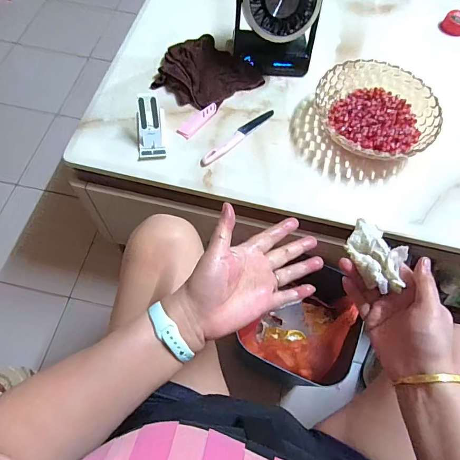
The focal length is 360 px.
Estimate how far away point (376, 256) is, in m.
0.397
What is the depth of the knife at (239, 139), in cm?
69.8
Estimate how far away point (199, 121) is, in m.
0.710
